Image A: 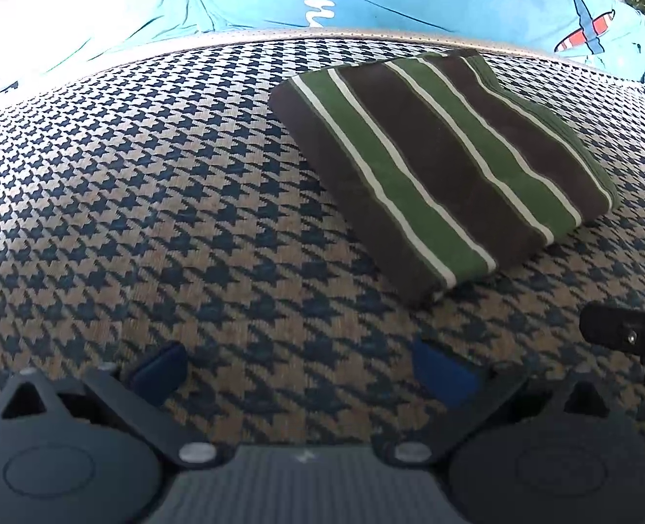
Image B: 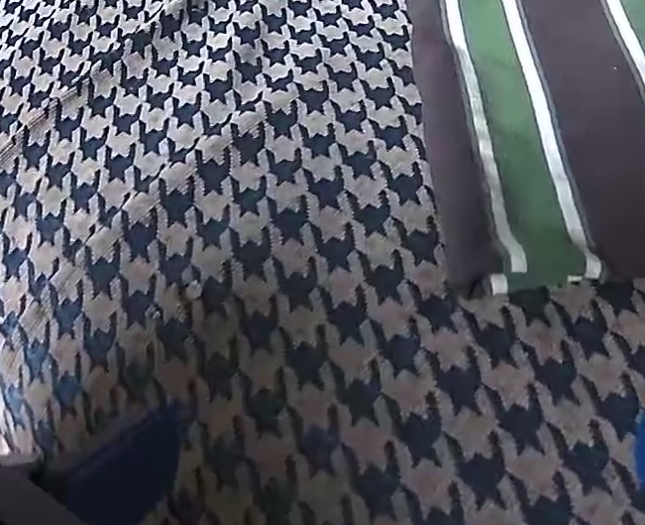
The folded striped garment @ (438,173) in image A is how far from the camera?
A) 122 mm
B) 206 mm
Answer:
B
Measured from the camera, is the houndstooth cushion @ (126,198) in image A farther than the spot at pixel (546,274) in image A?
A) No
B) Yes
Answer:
B
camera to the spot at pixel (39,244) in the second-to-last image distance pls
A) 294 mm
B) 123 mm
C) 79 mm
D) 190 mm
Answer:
D
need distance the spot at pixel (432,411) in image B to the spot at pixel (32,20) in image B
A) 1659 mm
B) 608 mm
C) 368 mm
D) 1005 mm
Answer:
C
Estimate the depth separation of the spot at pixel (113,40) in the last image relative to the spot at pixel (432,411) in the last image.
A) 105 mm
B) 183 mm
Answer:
B
